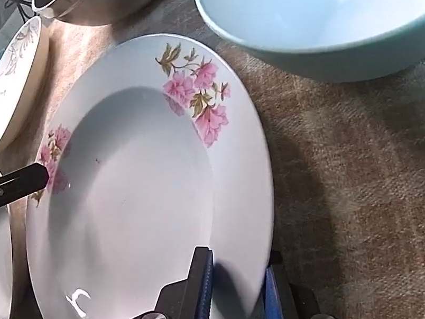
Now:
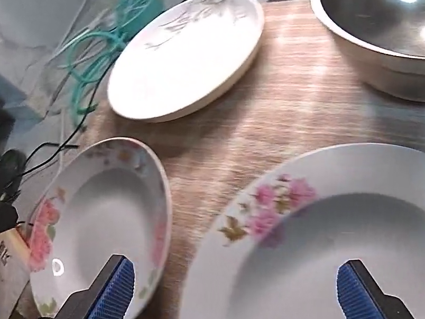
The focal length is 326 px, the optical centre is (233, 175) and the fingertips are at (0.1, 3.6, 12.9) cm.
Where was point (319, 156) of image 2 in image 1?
[65, 101]
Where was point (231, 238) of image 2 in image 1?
[38, 199]
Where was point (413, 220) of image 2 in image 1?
[134, 101]
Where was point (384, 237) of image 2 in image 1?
[126, 130]
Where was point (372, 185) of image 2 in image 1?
[94, 98]
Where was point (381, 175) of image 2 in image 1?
[100, 85]
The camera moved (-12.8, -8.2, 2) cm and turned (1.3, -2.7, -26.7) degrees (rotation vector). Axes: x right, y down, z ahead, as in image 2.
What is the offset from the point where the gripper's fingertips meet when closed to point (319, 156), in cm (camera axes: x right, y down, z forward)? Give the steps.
Same point in image 1: (65, 101)
Lens distortion: too large to triangulate
Depth by eye ≈ 19.5 cm
Right of the camera ≈ 5.3 cm
Down from the camera ≈ -1.2 cm
From the fingertips = (right, down, depth) - fingertips = (5.3, -1.2, 19.5) - (0.1, 3.6, 12.9) = (5.2, -4.8, 6.6) cm
Between the fingers? no
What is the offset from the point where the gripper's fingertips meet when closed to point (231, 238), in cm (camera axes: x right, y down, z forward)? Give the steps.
Same point in image 1: (38, 199)
Lens distortion: too large to triangulate
Depth by eye ≈ 19.9 cm
Right of the camera = (x - centre x) × depth / focal length = (231 - 233) × 19.9 / 326 = -0.1 cm
Down from the camera = (y - centre y) × depth / focal length = (238 - 175) × 19.9 / 326 = 3.8 cm
From the fingertips = (right, down, depth) - fingertips = (-0.1, 3.8, 19.9) - (0.1, 3.6, 12.9) = (-0.2, 0.2, 7.0) cm
Between the fingers? no
